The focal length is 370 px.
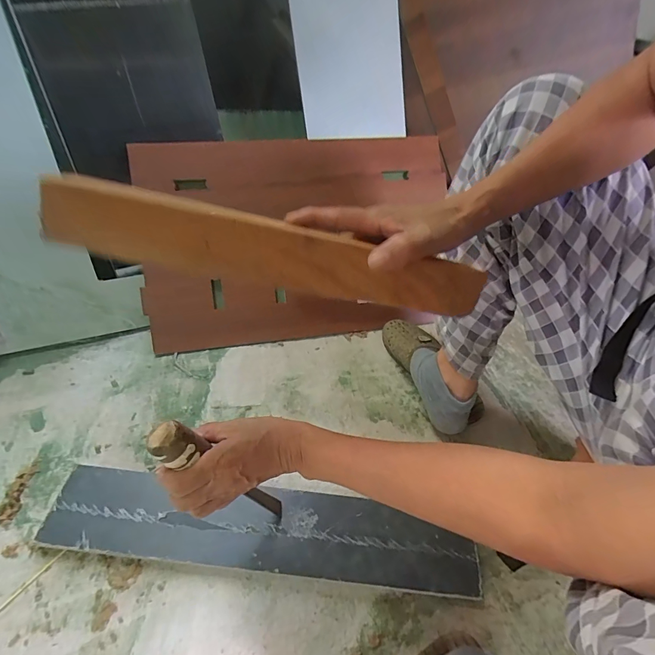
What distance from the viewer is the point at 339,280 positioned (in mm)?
274

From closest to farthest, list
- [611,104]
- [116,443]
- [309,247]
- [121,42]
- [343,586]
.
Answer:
[309,247] → [611,104] → [343,586] → [116,443] → [121,42]

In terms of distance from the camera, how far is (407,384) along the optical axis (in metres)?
0.632

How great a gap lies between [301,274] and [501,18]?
0.920 metres

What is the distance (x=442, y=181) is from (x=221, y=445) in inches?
26.34

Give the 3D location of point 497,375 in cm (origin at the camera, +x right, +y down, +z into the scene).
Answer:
(30.5, 8.6, 65.6)

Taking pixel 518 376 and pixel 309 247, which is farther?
pixel 518 376

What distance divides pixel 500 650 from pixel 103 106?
50.01 inches

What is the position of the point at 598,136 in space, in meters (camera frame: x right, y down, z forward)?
(0.230, -0.162, 0.312)

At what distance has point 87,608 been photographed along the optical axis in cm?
41.2

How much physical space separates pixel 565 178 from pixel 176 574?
58.6 centimetres

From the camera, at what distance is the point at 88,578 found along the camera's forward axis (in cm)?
42.9

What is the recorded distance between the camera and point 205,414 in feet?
1.879

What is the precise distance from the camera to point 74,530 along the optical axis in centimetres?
44.6

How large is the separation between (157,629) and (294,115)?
3.355 feet

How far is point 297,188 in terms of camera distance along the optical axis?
2.212 feet

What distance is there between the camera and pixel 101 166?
79.9 centimetres

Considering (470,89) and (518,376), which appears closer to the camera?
(518,376)

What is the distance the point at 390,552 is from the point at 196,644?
0.234 meters

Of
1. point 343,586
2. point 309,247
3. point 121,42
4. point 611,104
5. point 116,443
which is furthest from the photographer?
point 121,42

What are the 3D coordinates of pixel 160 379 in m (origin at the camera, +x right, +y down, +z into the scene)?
(-0.279, 0.086, 0.613)

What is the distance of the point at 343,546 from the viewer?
0.446m

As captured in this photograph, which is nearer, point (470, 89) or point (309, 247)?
point (309, 247)
